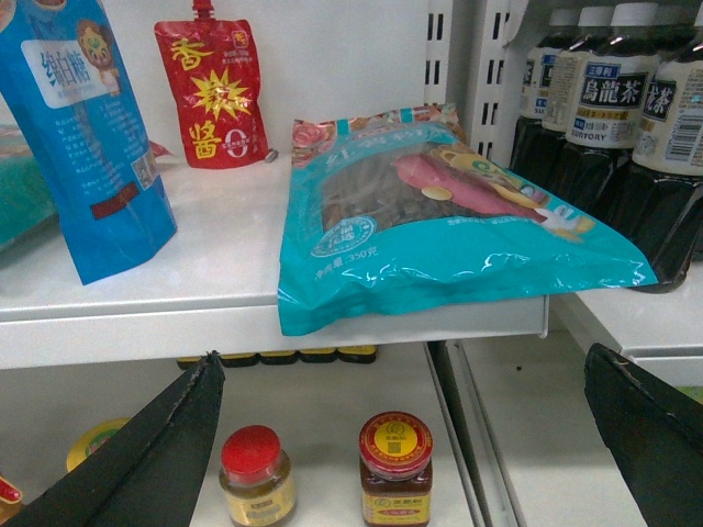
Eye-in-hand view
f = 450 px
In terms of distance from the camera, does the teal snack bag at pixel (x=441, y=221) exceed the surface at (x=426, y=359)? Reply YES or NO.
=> NO.
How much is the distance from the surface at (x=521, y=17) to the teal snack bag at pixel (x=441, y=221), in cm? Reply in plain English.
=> Between the surface at (x=521, y=17) and the teal snack bag at pixel (x=441, y=221), the distance is 35.4 centimeters.
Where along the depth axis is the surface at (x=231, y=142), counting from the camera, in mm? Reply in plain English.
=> The surface at (x=231, y=142) appears at a camera distance of 501 millimeters.
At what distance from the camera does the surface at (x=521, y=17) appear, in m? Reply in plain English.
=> The surface at (x=521, y=17) appears at a camera distance of 0.476 meters.
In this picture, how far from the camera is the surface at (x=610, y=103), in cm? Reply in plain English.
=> From the lens, the surface at (x=610, y=103) is about 37.0 centimeters away.
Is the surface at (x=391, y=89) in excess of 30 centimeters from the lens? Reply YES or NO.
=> YES.
